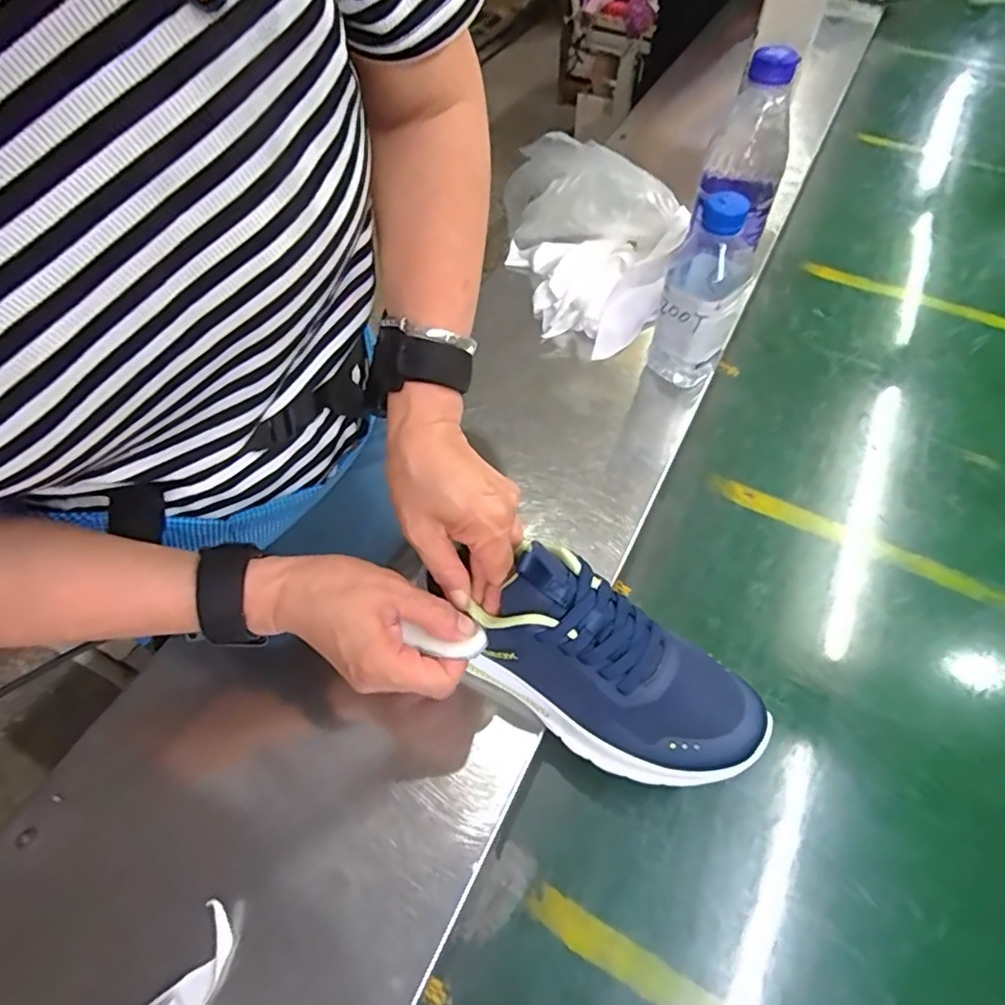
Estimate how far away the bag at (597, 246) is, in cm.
60.4
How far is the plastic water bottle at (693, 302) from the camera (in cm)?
50.1
